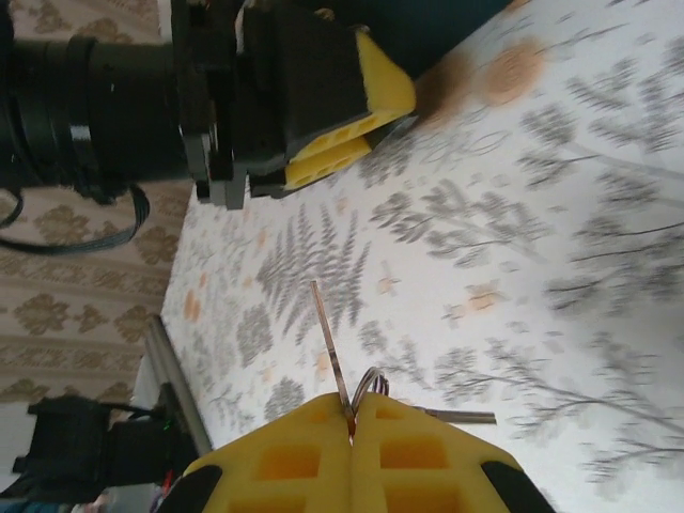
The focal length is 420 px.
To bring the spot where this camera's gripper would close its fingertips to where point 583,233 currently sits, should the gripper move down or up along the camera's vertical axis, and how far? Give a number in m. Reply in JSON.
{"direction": "up", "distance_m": 0.043}

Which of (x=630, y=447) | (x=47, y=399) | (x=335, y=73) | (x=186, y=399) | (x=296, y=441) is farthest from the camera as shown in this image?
(x=186, y=399)

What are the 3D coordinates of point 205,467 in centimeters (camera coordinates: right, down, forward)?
(-2.1, 3.2, 6.3)

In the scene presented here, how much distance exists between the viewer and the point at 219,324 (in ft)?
1.39

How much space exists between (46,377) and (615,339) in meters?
0.79

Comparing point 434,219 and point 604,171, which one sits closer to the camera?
point 604,171

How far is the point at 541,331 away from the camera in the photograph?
146 millimetres

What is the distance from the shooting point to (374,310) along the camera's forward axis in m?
0.23

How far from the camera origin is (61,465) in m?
0.36

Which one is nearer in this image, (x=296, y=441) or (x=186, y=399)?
(x=296, y=441)

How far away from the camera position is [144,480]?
420 mm

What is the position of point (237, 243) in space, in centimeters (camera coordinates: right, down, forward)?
(-11.0, -1.3, 42.6)

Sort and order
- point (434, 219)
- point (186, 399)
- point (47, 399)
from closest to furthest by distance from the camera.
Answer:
point (434, 219)
point (47, 399)
point (186, 399)

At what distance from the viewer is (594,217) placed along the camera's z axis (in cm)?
13.8

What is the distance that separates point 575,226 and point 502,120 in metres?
0.06

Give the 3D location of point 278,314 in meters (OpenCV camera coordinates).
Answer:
(-0.051, 0.045, 0.319)

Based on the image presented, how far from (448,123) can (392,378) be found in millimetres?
128

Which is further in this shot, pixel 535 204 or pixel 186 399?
pixel 186 399

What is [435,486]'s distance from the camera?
59 millimetres

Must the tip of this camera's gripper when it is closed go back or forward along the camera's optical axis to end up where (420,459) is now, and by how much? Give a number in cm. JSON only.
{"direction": "back", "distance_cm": 2.1}

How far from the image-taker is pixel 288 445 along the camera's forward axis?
72 mm

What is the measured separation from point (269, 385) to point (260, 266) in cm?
10.6

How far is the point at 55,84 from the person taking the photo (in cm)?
14.1

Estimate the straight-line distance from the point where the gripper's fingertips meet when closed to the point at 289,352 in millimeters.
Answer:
206

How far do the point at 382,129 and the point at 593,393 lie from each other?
0.14 meters

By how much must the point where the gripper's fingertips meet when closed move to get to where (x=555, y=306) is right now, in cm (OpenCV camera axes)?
(7.2, -1.8, 5.1)

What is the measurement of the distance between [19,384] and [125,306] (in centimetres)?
18.8
